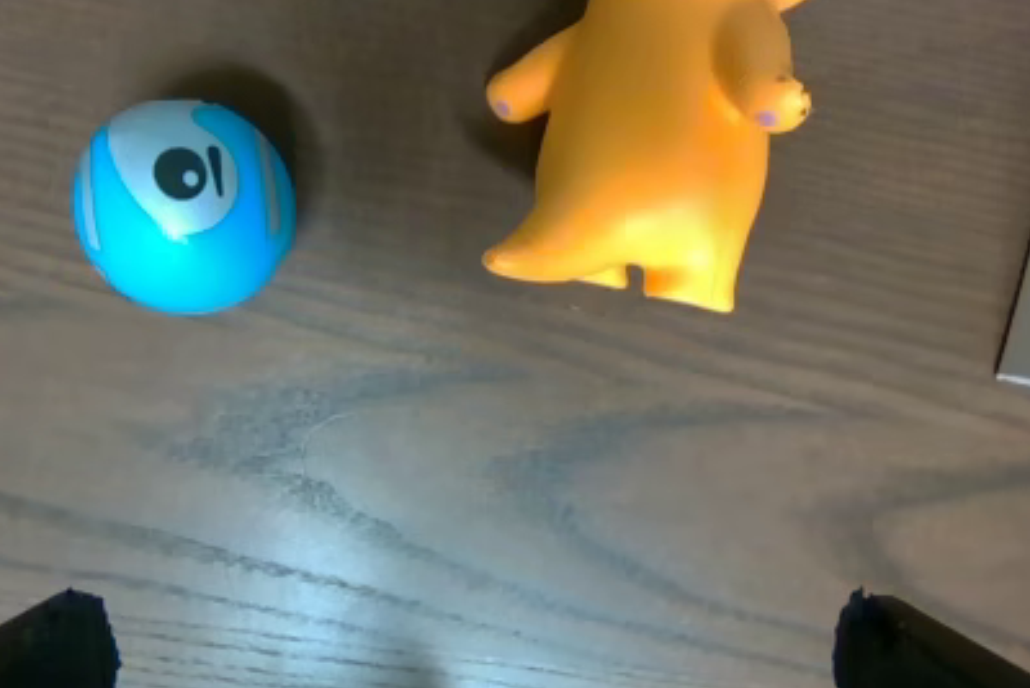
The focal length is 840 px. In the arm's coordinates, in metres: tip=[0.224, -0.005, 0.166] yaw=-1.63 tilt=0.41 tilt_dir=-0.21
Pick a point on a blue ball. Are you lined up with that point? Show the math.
Blue ball: at (186, 204)
Spot straight below the gripper: (428, 418)
Offset right in the picture ≈ -0.062 m
Offset up in the picture ≈ 0.061 m
Picture right, in the arm's axes = (cos(yaw), sin(yaw)) = (cos(-1.63), sin(-1.63)) = (-0.059, -0.998)
Picture up, in the arm's axes = (-sin(yaw), cos(yaw)) = (0.998, -0.059)
Move = offset right × picture right + offset up × picture up = -0.062 × (-0.059, -0.998) + 0.061 × (0.998, -0.059) = (0.065, 0.058) m
New position = tip + move = (0.224, -0.005) + (0.065, 0.058) = (0.289, 0.053) m
Distance to move = √(0.065² + 0.058²) = 0.087 m
Lined up (within 0.02 m)? 0.087 ≥ 0.02, so no
